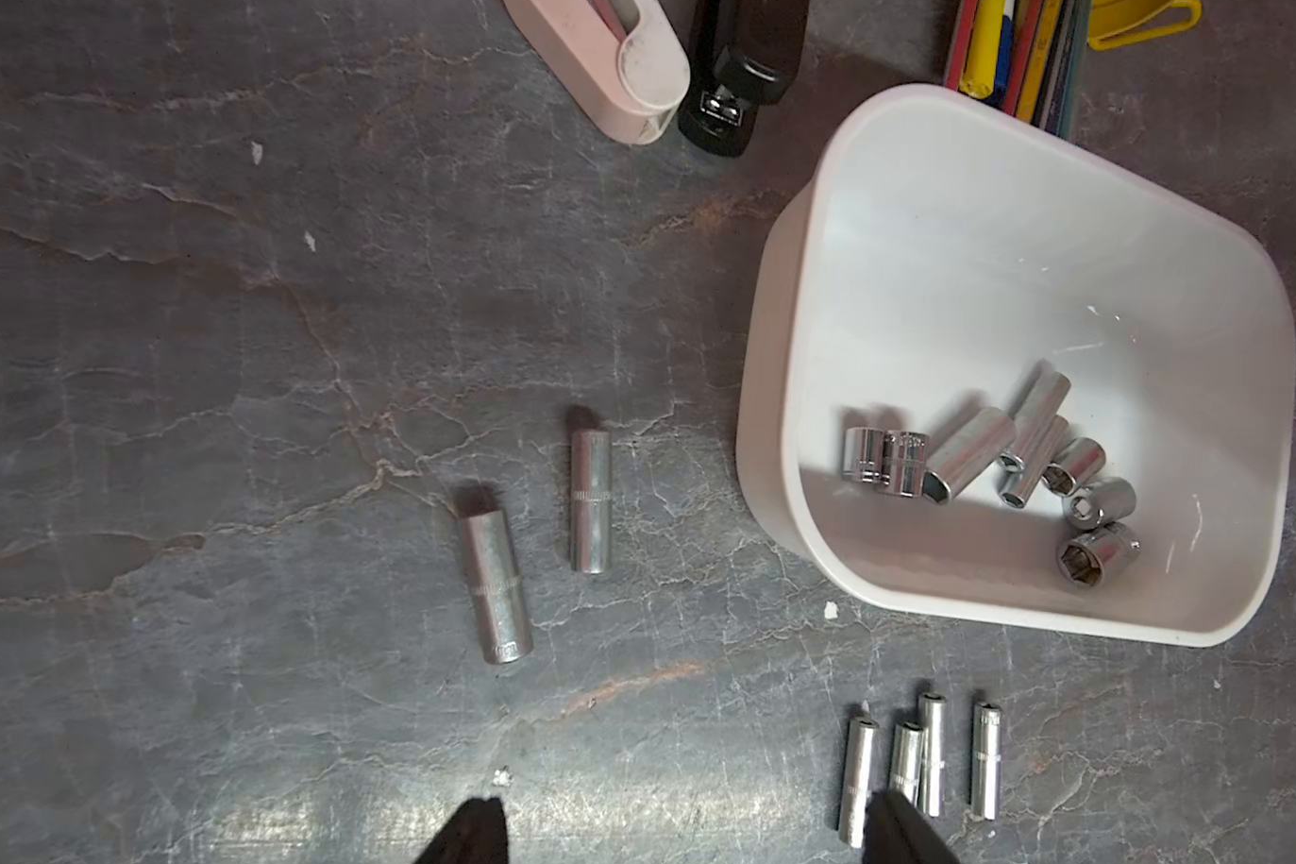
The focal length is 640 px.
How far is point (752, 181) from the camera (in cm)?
26.2
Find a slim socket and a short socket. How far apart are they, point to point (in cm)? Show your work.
Slim socket: pixel (591, 443), depth ≈ 22.8 cm
Short socket: pixel (1101, 550), depth ≈ 30.2 cm
Difference across the image ≈ 23.6 cm
Depth difference = 30.2 - 22.8 = 7.4 cm
Total distance = √(difference across the image² + depth difference²) = √(23.6² + 7.4²) = 24.7 cm
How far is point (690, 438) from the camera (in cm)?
25.3
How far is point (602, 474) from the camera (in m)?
0.229
